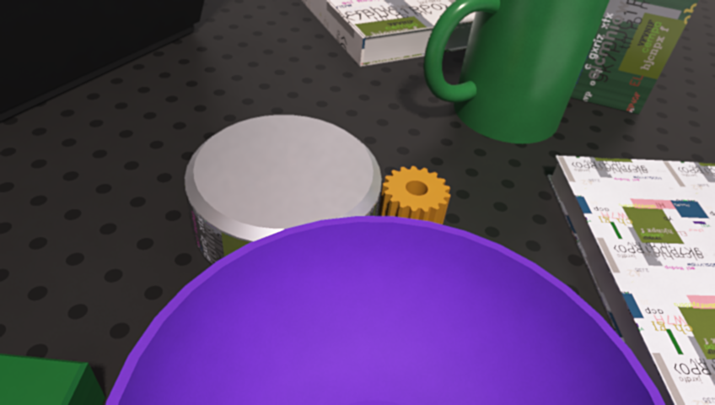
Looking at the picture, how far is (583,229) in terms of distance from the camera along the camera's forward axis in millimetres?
262

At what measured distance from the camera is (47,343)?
202mm

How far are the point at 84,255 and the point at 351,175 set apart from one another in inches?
4.75

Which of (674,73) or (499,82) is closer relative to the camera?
(499,82)

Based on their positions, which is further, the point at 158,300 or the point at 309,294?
the point at 158,300

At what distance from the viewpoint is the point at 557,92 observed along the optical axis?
0.301 metres

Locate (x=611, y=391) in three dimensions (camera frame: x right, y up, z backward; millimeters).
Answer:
(77, -57, -163)

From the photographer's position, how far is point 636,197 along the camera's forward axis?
0.889 ft

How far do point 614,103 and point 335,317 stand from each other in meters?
0.261

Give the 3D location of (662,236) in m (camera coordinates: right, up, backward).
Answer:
(0.142, -0.016, -0.251)

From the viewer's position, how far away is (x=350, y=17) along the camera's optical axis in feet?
1.240

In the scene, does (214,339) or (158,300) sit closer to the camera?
(214,339)

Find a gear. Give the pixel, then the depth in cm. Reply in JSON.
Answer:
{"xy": [412, 204], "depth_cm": 24.7}

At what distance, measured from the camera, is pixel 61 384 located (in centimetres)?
16.5

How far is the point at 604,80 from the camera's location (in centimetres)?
35.0

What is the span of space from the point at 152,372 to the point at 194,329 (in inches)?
0.75

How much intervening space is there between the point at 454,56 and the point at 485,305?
24.7 centimetres

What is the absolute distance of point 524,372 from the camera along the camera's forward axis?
186 mm
